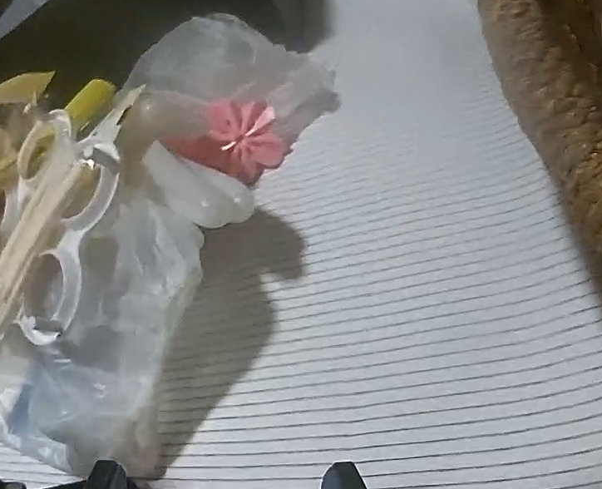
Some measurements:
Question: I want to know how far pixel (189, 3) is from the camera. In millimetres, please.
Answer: about 277 millimetres

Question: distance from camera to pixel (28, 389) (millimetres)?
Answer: about 208 millimetres

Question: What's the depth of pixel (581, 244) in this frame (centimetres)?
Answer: about 16.2 centimetres

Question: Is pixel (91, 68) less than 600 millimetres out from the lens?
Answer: yep

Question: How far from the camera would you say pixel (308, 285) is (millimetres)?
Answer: about 206 millimetres

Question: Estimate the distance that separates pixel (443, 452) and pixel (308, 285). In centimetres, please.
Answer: about 8.7 centimetres

